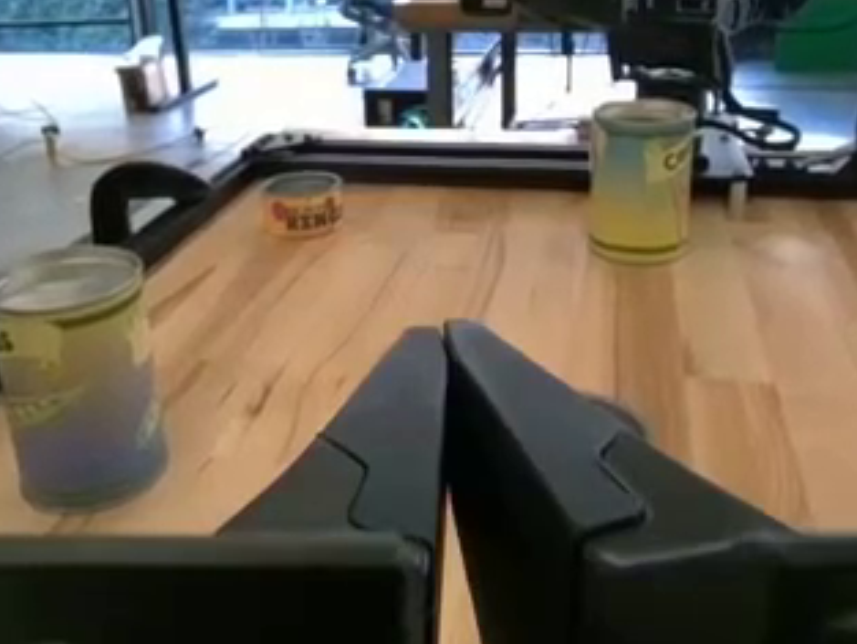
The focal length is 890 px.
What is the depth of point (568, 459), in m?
0.07
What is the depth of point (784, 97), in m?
3.62
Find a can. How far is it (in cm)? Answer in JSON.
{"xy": [69, 335], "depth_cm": 36.0}
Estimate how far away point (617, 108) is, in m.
0.60
